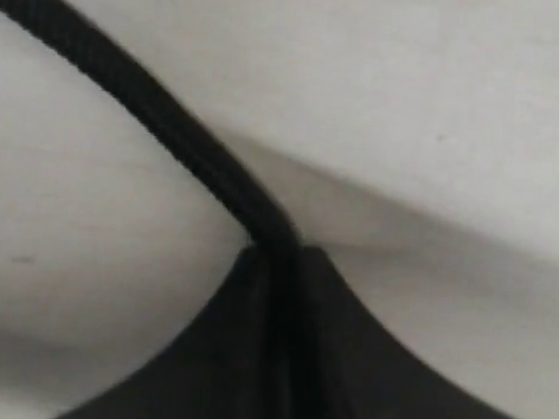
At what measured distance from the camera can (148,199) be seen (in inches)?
4.68

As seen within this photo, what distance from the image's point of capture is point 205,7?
0.107 m

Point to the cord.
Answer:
[103, 62]

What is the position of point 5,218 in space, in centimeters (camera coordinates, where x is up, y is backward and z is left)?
(-0.2, -11.8, 5.5)

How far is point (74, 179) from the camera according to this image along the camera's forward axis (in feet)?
0.381

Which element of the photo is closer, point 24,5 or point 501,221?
point 24,5

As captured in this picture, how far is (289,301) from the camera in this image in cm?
11.1

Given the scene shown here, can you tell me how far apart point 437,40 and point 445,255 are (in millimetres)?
47

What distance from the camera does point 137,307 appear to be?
5.05 inches

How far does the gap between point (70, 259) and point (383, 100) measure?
0.073m

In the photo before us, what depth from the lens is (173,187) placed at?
0.389 feet

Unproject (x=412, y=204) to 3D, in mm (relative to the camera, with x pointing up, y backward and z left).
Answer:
(1, -126, -28)

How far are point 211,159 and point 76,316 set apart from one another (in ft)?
0.153

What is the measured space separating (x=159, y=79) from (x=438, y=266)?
0.238ft

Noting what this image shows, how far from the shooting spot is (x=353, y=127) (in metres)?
0.118

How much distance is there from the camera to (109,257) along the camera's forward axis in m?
0.123

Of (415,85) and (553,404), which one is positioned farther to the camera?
(553,404)
